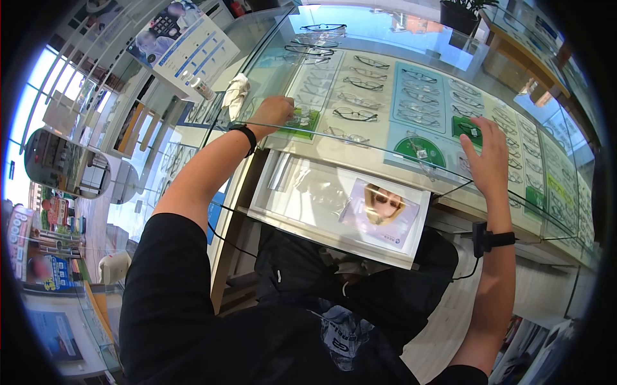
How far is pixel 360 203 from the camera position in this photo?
22.33 inches

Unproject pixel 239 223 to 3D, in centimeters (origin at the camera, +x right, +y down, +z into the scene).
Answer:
(-22.6, 8.6, 62.8)

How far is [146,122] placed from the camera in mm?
1797

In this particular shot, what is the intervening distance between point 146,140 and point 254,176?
2372 millimetres

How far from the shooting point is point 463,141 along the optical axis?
0.860 ft

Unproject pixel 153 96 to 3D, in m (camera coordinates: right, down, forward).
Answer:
(-1.619, -1.078, 1.402)

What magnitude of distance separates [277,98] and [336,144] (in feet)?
0.692

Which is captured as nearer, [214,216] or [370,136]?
[370,136]

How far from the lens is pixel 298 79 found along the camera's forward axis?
0.628m

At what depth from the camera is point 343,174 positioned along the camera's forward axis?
1.960ft

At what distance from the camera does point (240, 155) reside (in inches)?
14.61

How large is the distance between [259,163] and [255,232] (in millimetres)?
301

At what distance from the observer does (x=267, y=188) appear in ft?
2.073

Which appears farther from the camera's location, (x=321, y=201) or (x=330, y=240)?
(x=321, y=201)

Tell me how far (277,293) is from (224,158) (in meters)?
0.398

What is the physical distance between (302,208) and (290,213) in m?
0.041

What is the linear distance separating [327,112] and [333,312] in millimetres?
557

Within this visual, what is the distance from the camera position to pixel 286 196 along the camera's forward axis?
62.7cm

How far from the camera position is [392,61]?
0.557 meters

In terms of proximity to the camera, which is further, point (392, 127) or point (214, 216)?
point (214, 216)

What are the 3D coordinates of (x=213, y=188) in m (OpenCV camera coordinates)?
(-0.158, -0.016, 0.308)
